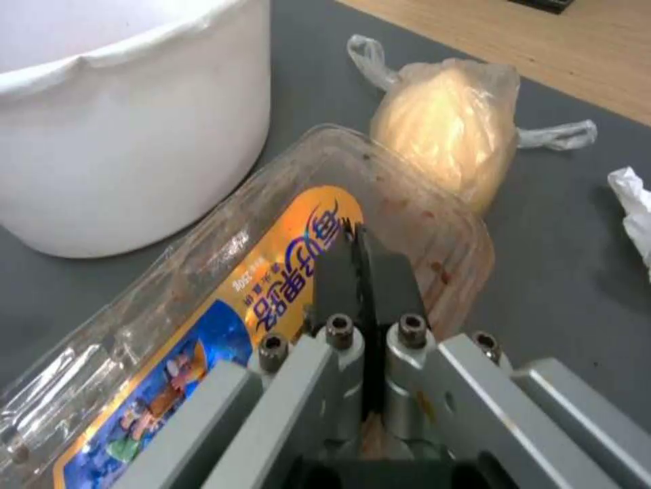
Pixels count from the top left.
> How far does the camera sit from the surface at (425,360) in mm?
87
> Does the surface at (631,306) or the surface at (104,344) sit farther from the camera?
surface at (631,306)
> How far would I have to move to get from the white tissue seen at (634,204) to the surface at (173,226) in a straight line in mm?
261
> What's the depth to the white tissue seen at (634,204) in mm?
176
